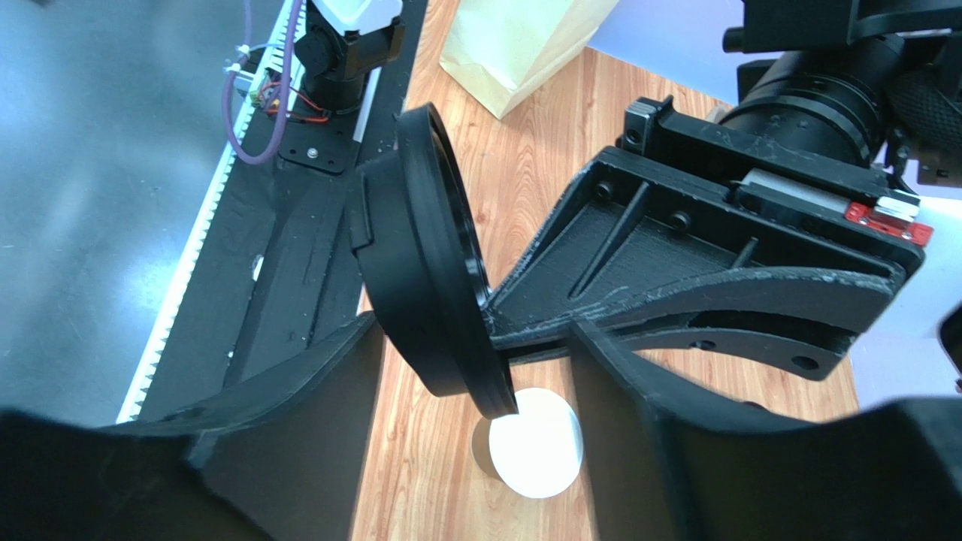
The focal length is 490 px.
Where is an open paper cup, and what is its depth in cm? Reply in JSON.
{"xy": [540, 441], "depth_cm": 41.7}
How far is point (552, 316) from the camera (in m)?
0.162
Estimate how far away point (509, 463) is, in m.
0.399
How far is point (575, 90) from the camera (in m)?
0.705
